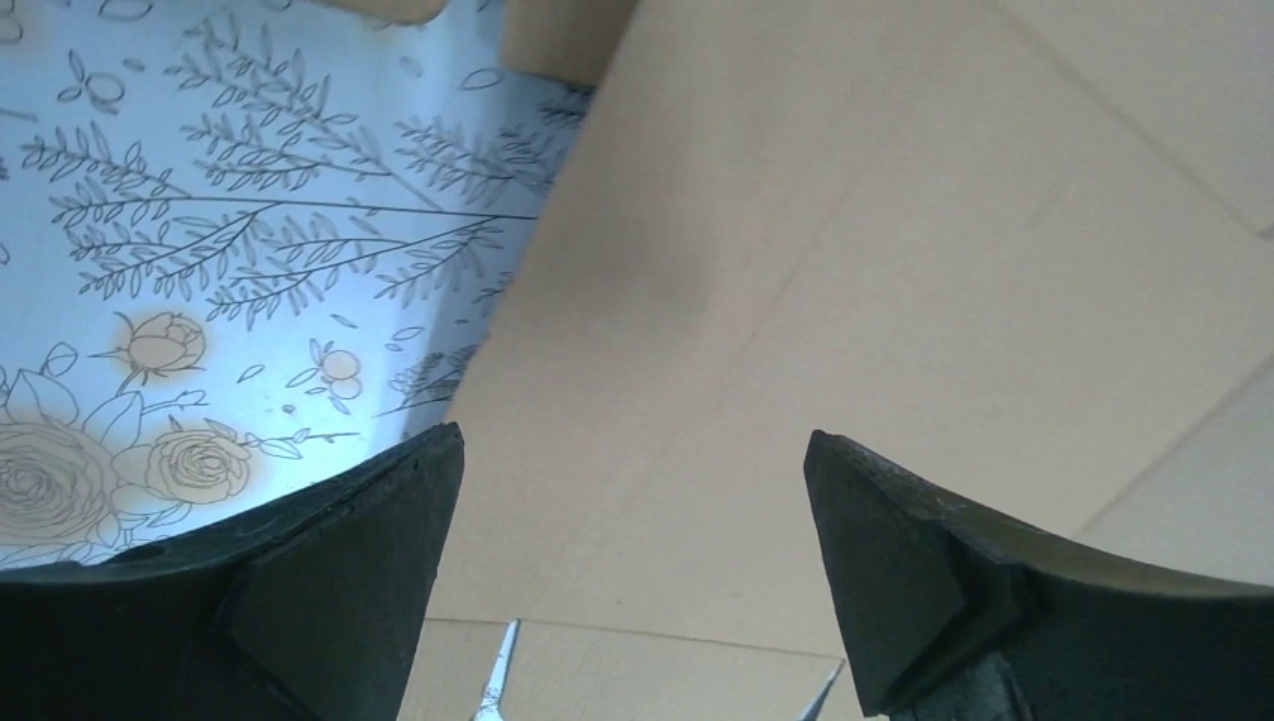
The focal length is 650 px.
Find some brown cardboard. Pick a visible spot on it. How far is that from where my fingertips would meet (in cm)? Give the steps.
Where the fingertips would meet: at (630, 449), depth ≈ 14.9 cm
Brown cardboard: at (564, 33), depth ≈ 16.2 cm
Forward = object depth − fingertip depth = 16.2 − 14.9 = 1.3 cm
Right of the fingertips ≈ -1.7 cm
Down from the fingertips ≈ -10.3 cm
Total distance = √(forward² + right² + down²) = √(1.3² + (-1.7)² + (-10.3)²) = 10.5 cm
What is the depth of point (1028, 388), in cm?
24.8
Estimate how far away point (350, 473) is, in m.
0.111
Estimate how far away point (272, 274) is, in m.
0.177
